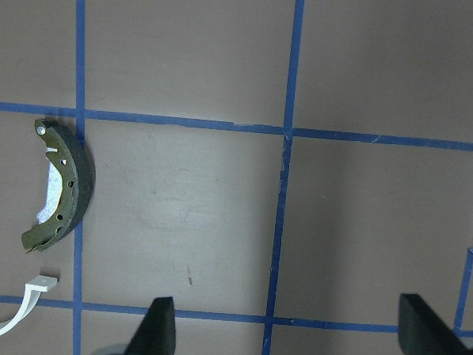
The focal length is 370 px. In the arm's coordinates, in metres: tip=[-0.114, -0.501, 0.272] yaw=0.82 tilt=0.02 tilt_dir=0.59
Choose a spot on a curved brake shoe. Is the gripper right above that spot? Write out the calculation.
Curved brake shoe: pixel (69, 180)
Where the gripper would land: (263, 192)
Error right in the picture ≈ -0.219 m
Error up in the picture ≈ 0.022 m
Picture right, in the arm's axes = (cos(yaw), sin(yaw)) = (cos(0.82), sin(0.82)) = (0.682, 0.731)
Picture up, in the arm's axes = (-sin(yaw), cos(yaw)) = (-0.731, 0.682)
Move = error right × picture right + error up × picture up = -0.219 × (0.682, 0.731) + 0.022 × (-0.731, 0.682) = (-0.165, -0.145) m
Target = tip + move = (-0.114, -0.501) + (-0.165, -0.145) = (-0.279, -0.646) m
Distance to move = √((-0.165)² + (-0.145)²) = 0.220 m
Lined up (within 0.02 m)? 0.220 ≥ 0.02, so no
